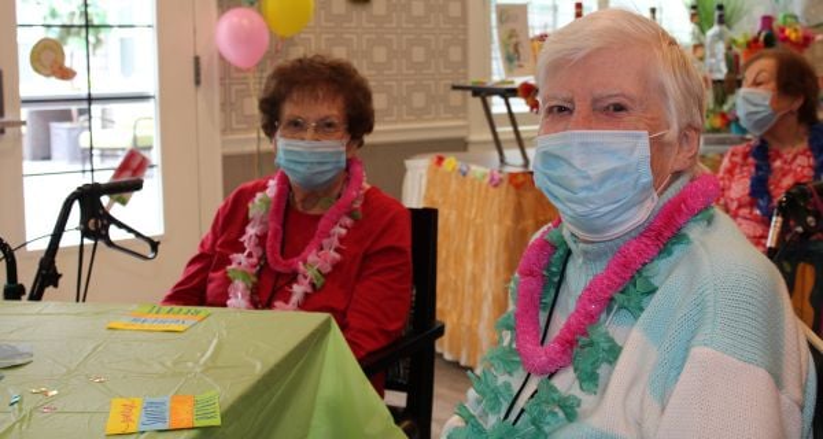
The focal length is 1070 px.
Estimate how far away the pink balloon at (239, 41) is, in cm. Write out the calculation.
Opposite edges: (242, 6), (242, 69)
True span ≈ 24.6 cm
Span in the image = 69 − 6 = 63 px
Depth = focal length × true span / span in the image = 1070 × 24.6 / 63 = 417.8 cm
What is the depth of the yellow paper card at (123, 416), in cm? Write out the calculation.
Opposite edges: (107, 416), (140, 416)
True span ≈ 4.2 cm
Span in the image = 140 − 107 = 33 px
Depth = focal length × true span / span in the image = 1070 × 4.2 / 33 = 136.2 cm
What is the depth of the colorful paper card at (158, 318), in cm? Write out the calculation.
Opposite edges: (106, 327), (210, 312)
True span ≈ 18.8 cm
Span in the image = √((210 − 106)² + (327 − 312)²) = 105 px
Depth = focal length × true span / span in the image = 1070 × 18.8 / 105 = 191.6 cm
